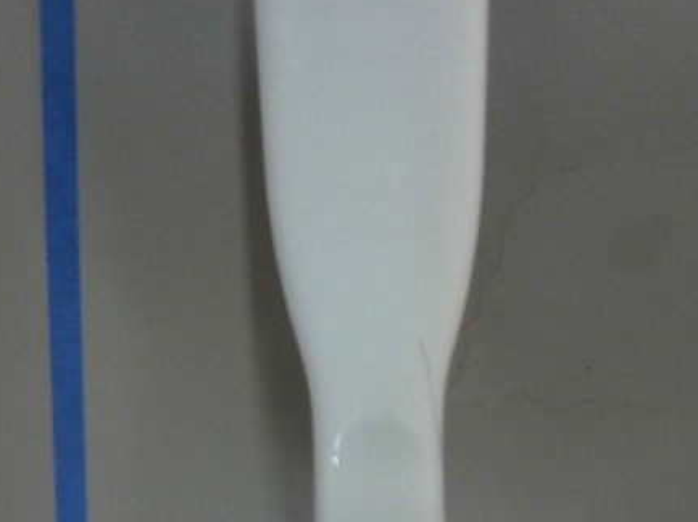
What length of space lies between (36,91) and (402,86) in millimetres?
119

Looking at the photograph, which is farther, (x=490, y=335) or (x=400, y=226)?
(x=490, y=335)

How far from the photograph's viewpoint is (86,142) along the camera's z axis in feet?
0.694

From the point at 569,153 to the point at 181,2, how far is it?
0.380 ft

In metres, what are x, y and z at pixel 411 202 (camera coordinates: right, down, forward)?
(0.012, -0.011, 0.146)

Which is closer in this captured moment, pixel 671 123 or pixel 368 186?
pixel 368 186

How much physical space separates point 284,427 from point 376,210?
100mm

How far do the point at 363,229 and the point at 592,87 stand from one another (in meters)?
0.100

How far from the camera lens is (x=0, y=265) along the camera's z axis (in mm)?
215

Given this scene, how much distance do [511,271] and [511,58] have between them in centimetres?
5.9

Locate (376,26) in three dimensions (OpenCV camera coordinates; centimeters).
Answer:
(0.5, -4.4, 14.3)

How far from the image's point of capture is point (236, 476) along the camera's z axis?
22.3cm

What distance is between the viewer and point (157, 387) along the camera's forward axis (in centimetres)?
22.0

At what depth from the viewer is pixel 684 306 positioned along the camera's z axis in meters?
0.218

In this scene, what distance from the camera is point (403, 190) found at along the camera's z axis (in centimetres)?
14.6

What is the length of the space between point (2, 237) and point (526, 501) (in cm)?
17.4

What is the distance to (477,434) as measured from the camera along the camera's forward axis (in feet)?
0.728

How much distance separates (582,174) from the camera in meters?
0.213

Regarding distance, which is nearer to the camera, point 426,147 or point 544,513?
point 426,147

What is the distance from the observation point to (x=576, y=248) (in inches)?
8.49

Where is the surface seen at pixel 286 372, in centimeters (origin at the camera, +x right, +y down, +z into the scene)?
(-1.9, 3.3, 21.9)
